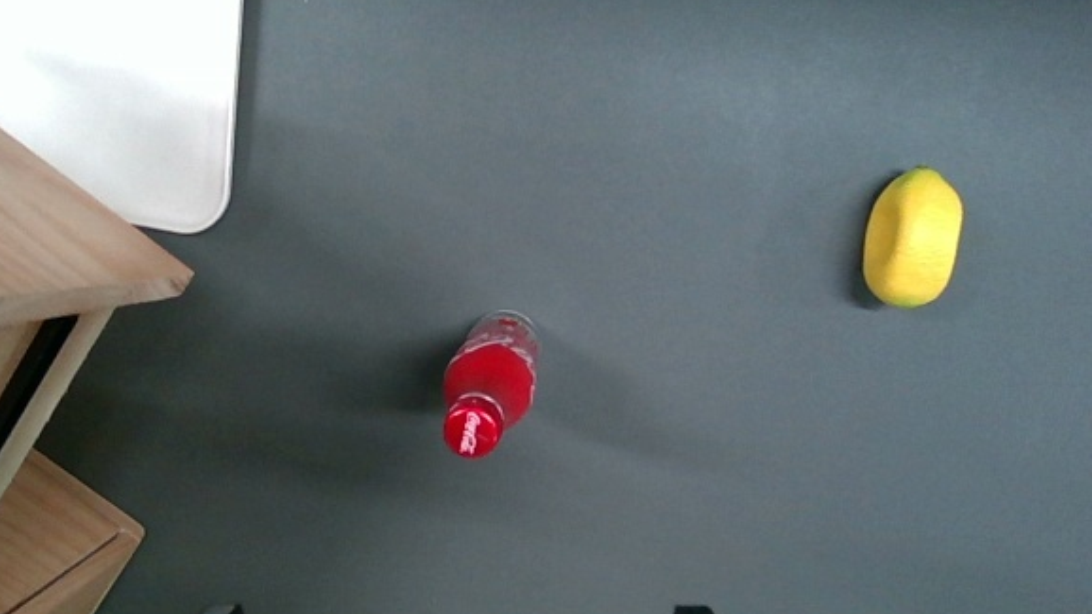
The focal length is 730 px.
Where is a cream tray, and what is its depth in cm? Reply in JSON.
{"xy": [91, 48], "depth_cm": 50.2}
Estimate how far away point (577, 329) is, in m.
0.52
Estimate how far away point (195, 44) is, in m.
0.49
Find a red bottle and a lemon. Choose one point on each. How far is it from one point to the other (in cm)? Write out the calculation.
Red bottle: at (490, 382), depth ≈ 38.4 cm
Lemon: at (913, 240), depth ≈ 43.8 cm
Gap in the image plane ≈ 27.0 cm
Depth gap = 43.8 - 38.4 = 5.4 cm
Total distance = √(gap in the image plane² + depth gap²) = √(27.0² + 5.4²) = 27.5 cm
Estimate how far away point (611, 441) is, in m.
0.54
